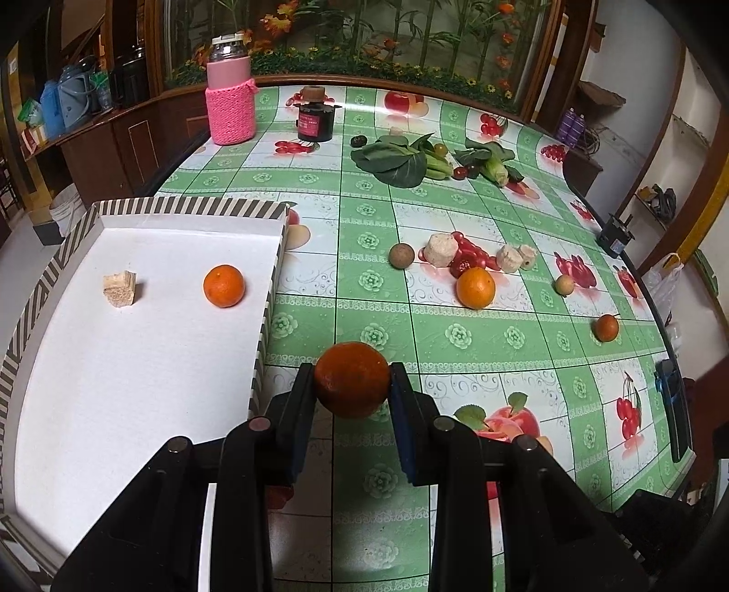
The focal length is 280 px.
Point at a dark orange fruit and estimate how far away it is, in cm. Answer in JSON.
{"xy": [350, 373], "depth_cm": 10.6}
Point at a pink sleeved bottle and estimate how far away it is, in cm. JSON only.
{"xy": [231, 89], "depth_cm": 29.2}
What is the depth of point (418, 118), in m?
0.471
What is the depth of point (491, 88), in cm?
96.1
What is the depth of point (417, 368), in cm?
18.7
